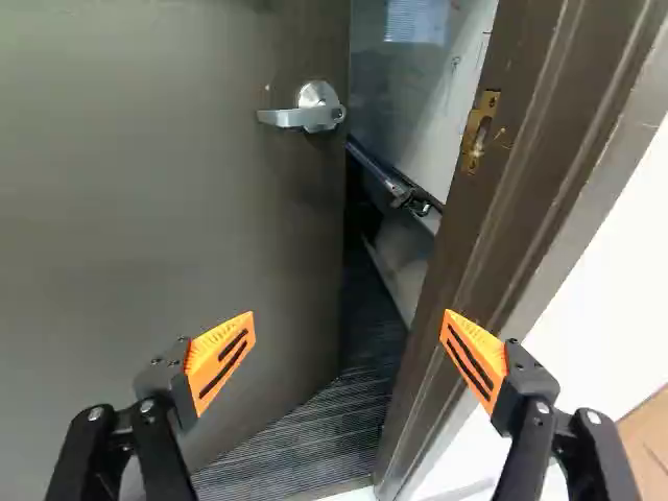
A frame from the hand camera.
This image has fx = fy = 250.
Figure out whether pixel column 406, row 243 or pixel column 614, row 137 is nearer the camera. pixel column 614, row 137
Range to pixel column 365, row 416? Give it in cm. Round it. approximately 96 cm
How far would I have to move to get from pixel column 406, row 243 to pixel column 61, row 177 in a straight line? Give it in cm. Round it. approximately 129 cm
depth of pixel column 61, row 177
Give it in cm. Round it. approximately 32 cm
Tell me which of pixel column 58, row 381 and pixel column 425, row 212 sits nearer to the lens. pixel column 58, row 381
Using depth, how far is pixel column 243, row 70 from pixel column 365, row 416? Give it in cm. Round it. approximately 110 cm
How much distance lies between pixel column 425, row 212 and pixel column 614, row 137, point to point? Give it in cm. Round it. approximately 75 cm
